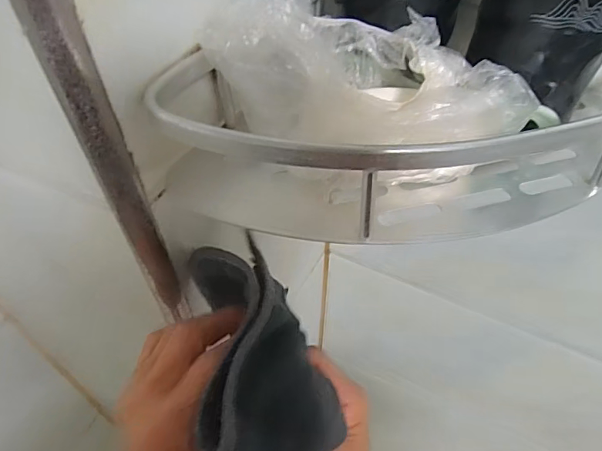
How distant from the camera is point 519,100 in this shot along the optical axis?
0.192 metres

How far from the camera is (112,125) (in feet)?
0.617

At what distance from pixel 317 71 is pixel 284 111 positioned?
2.5 cm

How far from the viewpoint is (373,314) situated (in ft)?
2.570

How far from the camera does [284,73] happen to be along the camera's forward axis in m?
0.181

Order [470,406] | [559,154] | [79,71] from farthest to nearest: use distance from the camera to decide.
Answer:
[470,406]
[559,154]
[79,71]

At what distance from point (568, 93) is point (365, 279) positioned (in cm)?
55.1

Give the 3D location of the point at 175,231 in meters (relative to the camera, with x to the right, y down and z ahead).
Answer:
(-0.075, 0.003, 0.285)

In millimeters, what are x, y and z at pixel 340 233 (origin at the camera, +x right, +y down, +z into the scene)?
(20, 4, 214)

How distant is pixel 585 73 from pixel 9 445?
0.710 meters

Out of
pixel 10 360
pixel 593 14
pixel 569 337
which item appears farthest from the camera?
pixel 10 360

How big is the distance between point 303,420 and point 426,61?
17.6 cm

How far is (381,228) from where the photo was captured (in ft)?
0.673

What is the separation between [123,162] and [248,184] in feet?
0.179

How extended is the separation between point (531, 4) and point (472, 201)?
0.337ft

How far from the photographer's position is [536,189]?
0.223 meters

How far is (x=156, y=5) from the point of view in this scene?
0.182 m

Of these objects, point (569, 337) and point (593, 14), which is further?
point (569, 337)

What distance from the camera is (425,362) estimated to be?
2.577 feet

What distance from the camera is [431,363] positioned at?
78.0cm

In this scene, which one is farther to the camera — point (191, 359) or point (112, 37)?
point (191, 359)

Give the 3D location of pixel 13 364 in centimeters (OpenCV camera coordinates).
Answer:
(-31.6, 15.3, 54.5)
